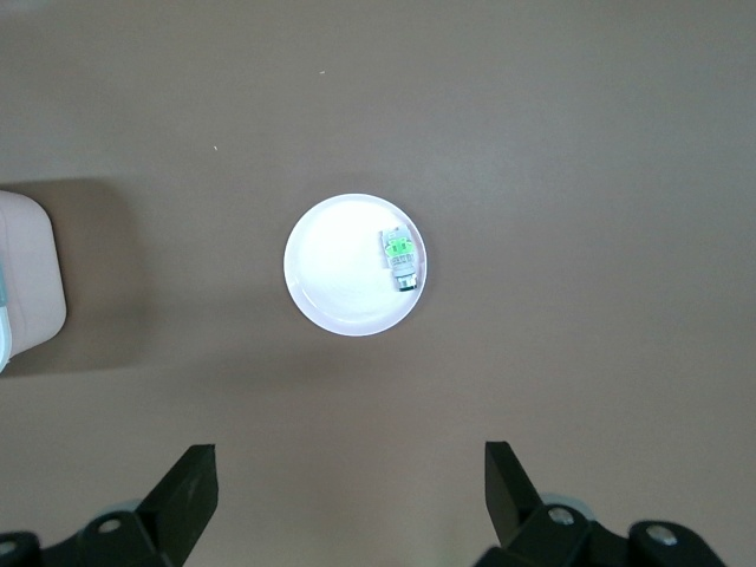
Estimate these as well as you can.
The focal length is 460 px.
**Question:** From this photo, how wide is the white plate in mm?
**Answer:** 185

**Question:** What's the range from the camera to the white plate in mm?
**Answer:** 608

